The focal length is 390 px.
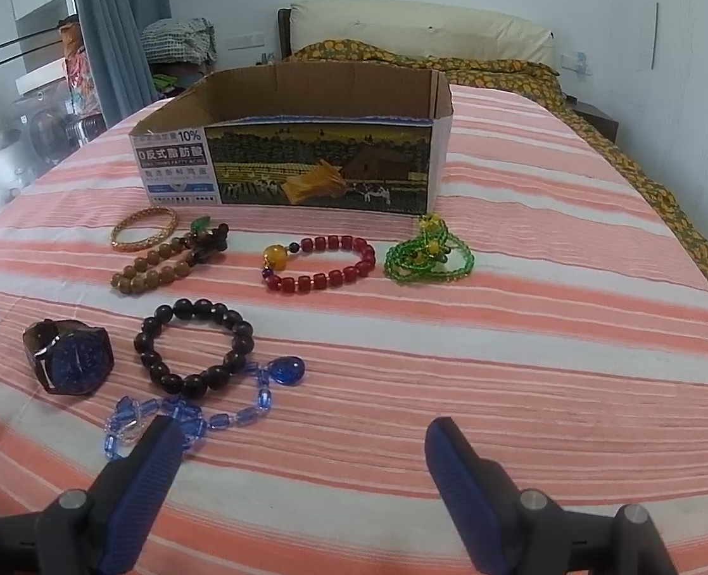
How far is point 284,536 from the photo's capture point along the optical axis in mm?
135

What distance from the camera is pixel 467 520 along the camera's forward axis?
7.6cm

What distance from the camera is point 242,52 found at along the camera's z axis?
2.29 meters

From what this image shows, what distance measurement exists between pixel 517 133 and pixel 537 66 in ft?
6.75

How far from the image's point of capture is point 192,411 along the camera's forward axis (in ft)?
0.58

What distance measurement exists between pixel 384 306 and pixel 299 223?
11.7 centimetres

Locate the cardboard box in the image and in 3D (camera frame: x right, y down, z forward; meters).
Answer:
[309,97], at (-0.050, -0.241, 0.451)

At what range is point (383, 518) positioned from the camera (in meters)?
0.14

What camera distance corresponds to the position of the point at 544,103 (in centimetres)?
184.5

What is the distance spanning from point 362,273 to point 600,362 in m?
0.17

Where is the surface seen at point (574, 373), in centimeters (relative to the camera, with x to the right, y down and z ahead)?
(13.3, 4.8, 20.2)

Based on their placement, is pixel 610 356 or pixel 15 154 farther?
pixel 15 154

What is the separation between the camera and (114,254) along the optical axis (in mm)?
290

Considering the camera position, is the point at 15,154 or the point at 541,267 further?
the point at 15,154

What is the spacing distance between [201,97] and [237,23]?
239.4 cm

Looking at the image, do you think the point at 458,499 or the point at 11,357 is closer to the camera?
the point at 458,499

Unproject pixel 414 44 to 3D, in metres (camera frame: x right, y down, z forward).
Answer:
(0.412, -1.475, 2.016)

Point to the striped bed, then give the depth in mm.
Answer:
(530, 382), 199 mm

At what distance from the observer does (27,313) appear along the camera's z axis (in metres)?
0.23
